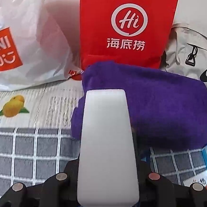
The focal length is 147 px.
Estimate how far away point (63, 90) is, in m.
0.336
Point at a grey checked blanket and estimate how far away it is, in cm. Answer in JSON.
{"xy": [2, 160], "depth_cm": 20.2}
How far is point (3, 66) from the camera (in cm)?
23.8
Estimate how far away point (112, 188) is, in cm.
6.3
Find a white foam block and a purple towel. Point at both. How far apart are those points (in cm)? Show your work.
White foam block: at (107, 148), depth: about 7.7 cm
Purple towel: at (147, 103), depth: about 32.5 cm
Gap in the image plane: about 10.1 cm
Depth gap = 32.5 - 7.7 = 24.8 cm
Straight-line distance = sqrt(gap in the image plane^2 + depth gap^2) = sqrt(10.1^2 + 24.8^2) = 26.8 cm
